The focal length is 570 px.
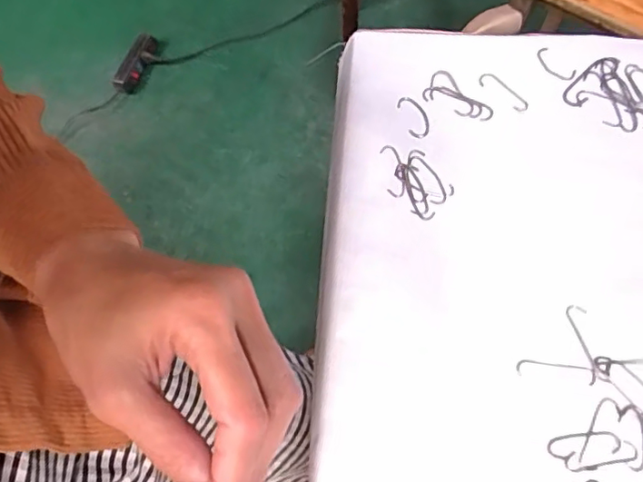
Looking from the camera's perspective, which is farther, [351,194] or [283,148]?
[283,148]

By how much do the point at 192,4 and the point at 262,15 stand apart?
21.1cm

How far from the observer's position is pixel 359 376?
33.5 cm

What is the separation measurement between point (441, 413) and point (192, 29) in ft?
5.282

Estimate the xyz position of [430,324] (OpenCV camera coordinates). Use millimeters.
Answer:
(66, 50, 342)

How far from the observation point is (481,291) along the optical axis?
34.8 centimetres

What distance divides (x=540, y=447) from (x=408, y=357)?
85 millimetres

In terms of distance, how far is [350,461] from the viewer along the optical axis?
318 millimetres

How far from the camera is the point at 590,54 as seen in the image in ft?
1.365

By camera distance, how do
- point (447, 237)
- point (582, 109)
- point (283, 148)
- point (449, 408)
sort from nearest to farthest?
point (449, 408) < point (447, 237) < point (582, 109) < point (283, 148)

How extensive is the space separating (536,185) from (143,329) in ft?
0.915

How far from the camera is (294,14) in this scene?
63.93 inches

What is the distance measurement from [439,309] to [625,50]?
254 millimetres

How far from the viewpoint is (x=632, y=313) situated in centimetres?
34.2

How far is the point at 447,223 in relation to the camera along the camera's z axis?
0.369m

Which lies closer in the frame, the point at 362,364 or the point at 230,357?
the point at 230,357

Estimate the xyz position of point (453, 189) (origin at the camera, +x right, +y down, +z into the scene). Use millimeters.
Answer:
(89, -35, 379)

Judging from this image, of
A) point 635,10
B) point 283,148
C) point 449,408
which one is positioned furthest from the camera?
point 283,148

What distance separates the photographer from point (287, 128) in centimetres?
142.2

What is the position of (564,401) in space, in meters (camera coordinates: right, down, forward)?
(0.138, 0.091, 0.323)

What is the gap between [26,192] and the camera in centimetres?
24.5

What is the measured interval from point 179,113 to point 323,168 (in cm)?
42.2

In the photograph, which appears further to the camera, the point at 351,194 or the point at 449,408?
the point at 351,194
